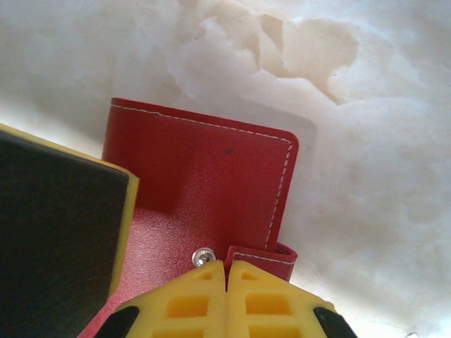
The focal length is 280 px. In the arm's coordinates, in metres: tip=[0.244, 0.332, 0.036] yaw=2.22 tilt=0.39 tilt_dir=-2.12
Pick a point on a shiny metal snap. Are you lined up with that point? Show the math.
Shiny metal snap: at (204, 255)
Spot straight below the gripper: (231, 264)
Gap right in the image ≈ -0.010 m
Gap up in the image ≈ 0.003 m
Image right, in the arm's axes = (cos(yaw), sin(yaw)) = (cos(2.22), sin(2.22)) = (-0.605, 0.797)
Image up, in the arm's axes = (-sin(yaw), cos(yaw)) = (-0.797, -0.605)
Move = gap right · image right + gap up · image up = -0.010 · (-0.605, 0.797) + 0.003 · (-0.797, -0.605) = (0.004, -0.010) m
New position = tip + move = (0.244, 0.332) + (0.004, -0.010) = (0.248, 0.322) m
Distance to move = √(0.004² + (-0.010)²) = 0.011 m
Lined up (within 0.02 m)? 0.011 < 0.02, so yes
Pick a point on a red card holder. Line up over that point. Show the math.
Red card holder: at (215, 174)
Spot straight below the gripper: (231, 264)
Gap right in the image ≈ -0.005 m
Gap up in the image ≈ 0.034 m
Image right, in the arm's axes = (cos(yaw), sin(yaw)) = (cos(2.22), sin(2.22)) = (-0.605, 0.797)
Image up, in the arm's axes = (-sin(yaw), cos(yaw)) = (-0.797, -0.605)
Move = gap right · image right + gap up · image up = -0.005 · (-0.605, 0.797) + 0.034 · (-0.797, -0.605) = (-0.024, -0.025) m
New position = tip + move = (0.244, 0.332) + (-0.024, -0.025) = (0.220, 0.307) m
Distance to move = √((-0.024)² + (-0.025)²) = 0.035 m
Lined up before the move (within 0.02 m)? 0.035 ≥ 0.02, so no
